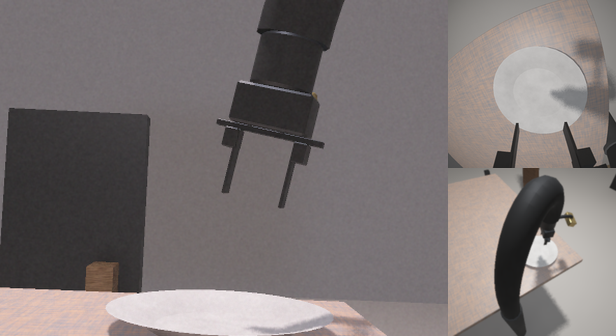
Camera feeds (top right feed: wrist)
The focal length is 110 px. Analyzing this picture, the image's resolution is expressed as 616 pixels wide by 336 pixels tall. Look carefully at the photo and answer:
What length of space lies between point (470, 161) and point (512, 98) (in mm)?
771

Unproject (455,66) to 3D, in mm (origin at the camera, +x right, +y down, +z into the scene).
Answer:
(-248, -61, 289)

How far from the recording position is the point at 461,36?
40.46 inches

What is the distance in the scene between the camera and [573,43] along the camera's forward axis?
0.665ft

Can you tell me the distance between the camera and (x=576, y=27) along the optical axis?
0.189 metres

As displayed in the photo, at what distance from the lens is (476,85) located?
11.55 inches

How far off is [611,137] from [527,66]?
35.3cm

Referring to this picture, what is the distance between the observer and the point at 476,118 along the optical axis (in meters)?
0.349

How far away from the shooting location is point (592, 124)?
0.837 feet

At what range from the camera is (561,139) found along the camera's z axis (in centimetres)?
29.5

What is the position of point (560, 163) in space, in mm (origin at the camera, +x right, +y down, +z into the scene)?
(117, 324, 347)

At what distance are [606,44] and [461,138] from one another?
1.271 m

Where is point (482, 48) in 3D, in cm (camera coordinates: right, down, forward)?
(-12.8, -9.3, 24.9)

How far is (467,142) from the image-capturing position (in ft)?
1.490

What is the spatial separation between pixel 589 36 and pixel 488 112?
346 mm

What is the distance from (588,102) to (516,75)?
187 mm

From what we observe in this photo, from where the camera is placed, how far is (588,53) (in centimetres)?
20.1
